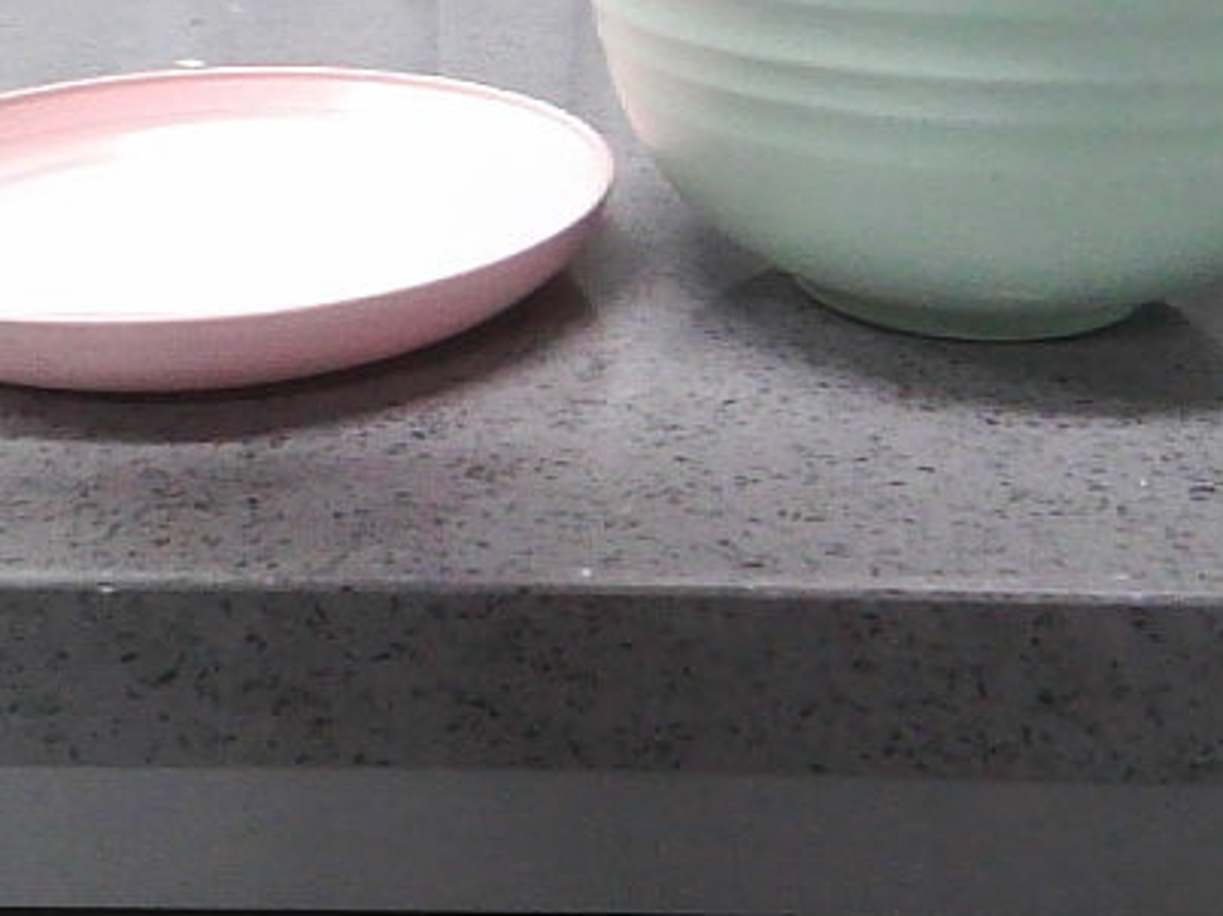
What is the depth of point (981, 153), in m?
0.27
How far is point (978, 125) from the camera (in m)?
0.27
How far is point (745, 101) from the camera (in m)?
0.29
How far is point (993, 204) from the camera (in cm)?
28.0
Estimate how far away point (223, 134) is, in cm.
45.4
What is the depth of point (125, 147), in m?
0.44
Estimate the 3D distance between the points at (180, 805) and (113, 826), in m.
0.01
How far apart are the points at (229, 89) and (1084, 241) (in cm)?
27.5
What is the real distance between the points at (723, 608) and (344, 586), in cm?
6.4
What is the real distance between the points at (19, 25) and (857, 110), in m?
0.72
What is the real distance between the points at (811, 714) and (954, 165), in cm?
10.3
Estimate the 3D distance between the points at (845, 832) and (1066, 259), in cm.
12.0
